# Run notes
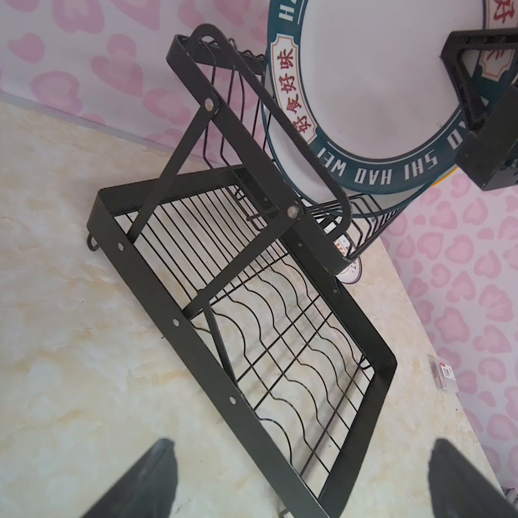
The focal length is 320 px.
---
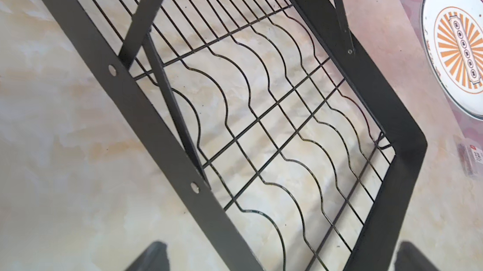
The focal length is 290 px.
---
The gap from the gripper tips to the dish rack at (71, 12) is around 209mm.
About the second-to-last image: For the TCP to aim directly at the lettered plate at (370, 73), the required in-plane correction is 66mm to the right and 106mm up.
